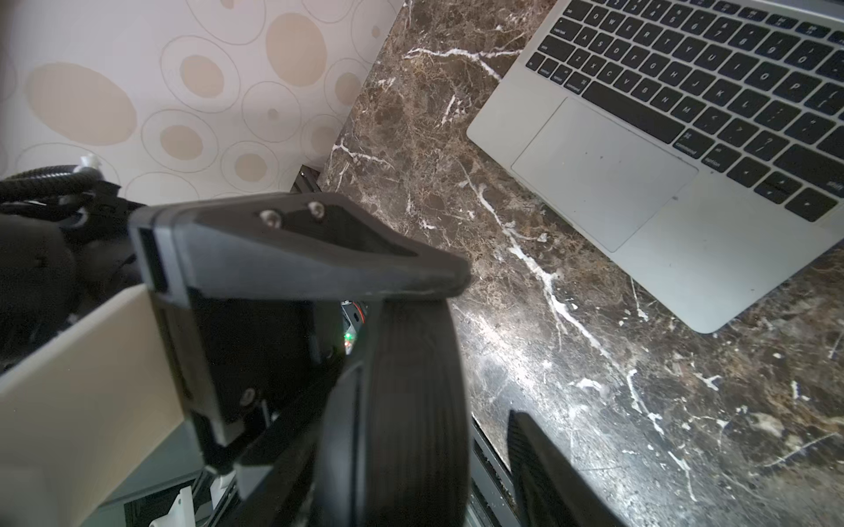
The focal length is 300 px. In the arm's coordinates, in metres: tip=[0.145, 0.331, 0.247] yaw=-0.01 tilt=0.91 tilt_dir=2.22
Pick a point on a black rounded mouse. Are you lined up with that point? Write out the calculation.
Black rounded mouse: pixel (410, 388)
Spot straight below the gripper: (575, 366)
Gap right in the picture ≈ 0.018 m (as if seen from straight overhead; perspective puts the point's pixel left of the landing spot)
Gap up in the picture ≈ 0.017 m (as if seen from straight overhead; perspective puts the point's pixel below the landing spot)
Picture right, in the arm's axes = (cos(yaw), sin(yaw)) = (cos(-0.01), sin(-0.01)) = (1.000, -0.010)
Picture up, in the arm's axes = (-sin(yaw), cos(yaw)) = (0.010, 1.000)
Move = gap right × picture right + gap up × picture up = 0.018 × (1.000, -0.010) + 0.017 × (0.010, 1.000) = (0.018, 0.017) m
Target = tip + move = (0.145, 0.331) + (0.018, 0.017) = (0.163, 0.348) m
Distance to move = √(0.018² + 0.017²) = 0.025 m
Lined up (within 0.02 m)? 0.025 ≥ 0.02, so no
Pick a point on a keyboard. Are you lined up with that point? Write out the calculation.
Keyboard: pixel (684, 67)
Spot straight below the gripper: (575, 366)
Gap right in the picture ≈ 0.107 m
Gap up in the picture ≈ 0.231 m
Picture right, in the arm's axes = (cos(yaw), sin(yaw)) = (cos(-0.01), sin(-0.01)) = (1.000, -0.010)
Picture up, in the arm's axes = (-sin(yaw), cos(yaw)) = (0.010, 1.000)
Move = gap right × picture right + gap up × picture up = 0.107 × (1.000, -0.010) + 0.231 × (0.010, 1.000) = (0.109, 0.230) m
Target = tip + move = (0.145, 0.331) + (0.109, 0.230) = (0.254, 0.561) m
Distance to move = √(0.109² + 0.230²) = 0.255 m
Lined up (within 0.02 m)? 0.255 ≥ 0.02, so no
